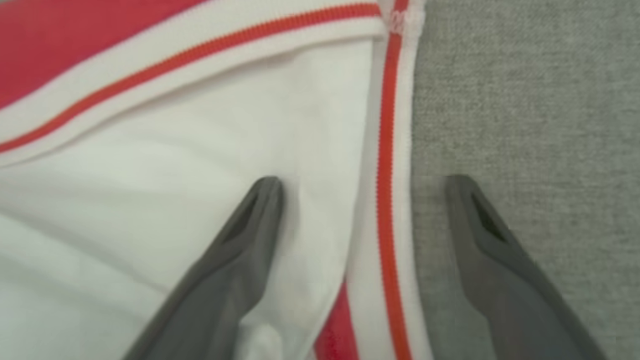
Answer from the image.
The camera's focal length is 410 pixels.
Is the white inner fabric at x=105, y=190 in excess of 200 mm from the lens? no
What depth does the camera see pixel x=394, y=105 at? approximately 97 mm
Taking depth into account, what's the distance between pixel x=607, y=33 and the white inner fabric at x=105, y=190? approximately 131 mm
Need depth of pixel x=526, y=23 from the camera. approximately 98 mm
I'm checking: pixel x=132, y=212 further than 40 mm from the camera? yes
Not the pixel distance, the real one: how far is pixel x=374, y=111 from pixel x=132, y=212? approximately 64 mm
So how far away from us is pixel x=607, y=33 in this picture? approximately 94 mm
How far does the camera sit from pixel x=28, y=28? approximately 121 mm
